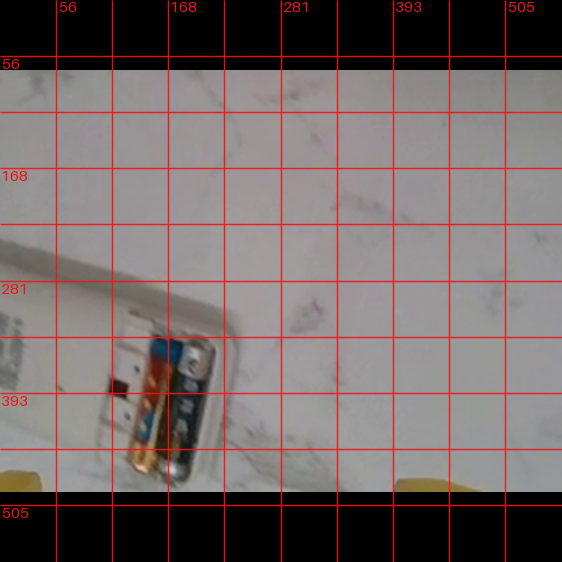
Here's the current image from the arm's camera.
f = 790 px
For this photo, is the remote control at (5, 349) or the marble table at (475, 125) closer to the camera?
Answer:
The marble table.
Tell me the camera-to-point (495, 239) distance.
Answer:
About 22.8 cm.
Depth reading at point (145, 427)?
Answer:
About 25.6 cm.
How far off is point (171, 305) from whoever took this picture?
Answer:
About 26.8 cm.
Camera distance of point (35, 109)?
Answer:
About 29.1 cm.
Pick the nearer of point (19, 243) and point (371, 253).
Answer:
Point (371, 253).
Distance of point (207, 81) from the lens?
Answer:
About 26.3 cm.
